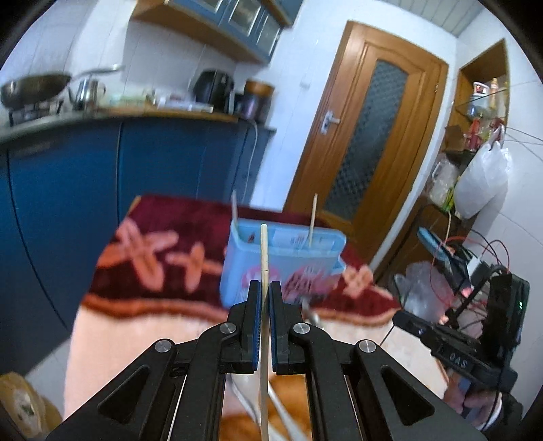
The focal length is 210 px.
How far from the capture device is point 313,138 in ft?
4.462

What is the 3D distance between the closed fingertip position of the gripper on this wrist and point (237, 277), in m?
0.137

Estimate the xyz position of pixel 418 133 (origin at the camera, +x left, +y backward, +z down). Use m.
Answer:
(-1.085, -1.089, -0.711)

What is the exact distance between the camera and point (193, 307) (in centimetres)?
25.9

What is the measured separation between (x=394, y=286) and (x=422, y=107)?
1.355m

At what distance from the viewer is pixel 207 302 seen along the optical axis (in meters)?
0.277

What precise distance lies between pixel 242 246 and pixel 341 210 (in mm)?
1428

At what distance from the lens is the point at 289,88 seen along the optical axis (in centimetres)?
132.9

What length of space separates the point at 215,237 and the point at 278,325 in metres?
0.346

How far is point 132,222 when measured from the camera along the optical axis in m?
0.358

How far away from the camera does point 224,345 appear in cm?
7.1

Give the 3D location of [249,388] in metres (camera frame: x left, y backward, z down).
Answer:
(0.019, -0.180, 0.169)

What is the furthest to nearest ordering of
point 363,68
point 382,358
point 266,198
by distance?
1. point 266,198
2. point 363,68
3. point 382,358

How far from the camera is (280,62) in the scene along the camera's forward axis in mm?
1252

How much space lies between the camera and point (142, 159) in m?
0.608

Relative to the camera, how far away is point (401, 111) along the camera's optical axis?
1067 mm

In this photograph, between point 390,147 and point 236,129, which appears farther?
point 390,147

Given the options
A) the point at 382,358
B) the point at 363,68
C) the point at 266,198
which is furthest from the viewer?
the point at 266,198

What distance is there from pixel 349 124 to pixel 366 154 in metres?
0.240

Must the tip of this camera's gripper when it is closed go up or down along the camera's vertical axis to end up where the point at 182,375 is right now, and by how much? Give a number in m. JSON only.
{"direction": "down", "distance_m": 0.019}

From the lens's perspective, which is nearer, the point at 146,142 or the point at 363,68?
the point at 146,142

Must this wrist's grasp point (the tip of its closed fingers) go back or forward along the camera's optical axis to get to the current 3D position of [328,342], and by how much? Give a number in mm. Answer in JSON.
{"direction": "back", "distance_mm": 62}

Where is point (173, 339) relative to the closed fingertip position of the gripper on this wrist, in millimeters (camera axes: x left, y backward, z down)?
(110, -76, 92)

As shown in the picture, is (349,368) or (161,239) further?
(161,239)

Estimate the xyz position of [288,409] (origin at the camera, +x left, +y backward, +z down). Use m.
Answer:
(-0.024, -0.170, 0.197)

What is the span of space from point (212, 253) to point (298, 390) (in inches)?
10.44

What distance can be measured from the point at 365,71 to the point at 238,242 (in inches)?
60.86
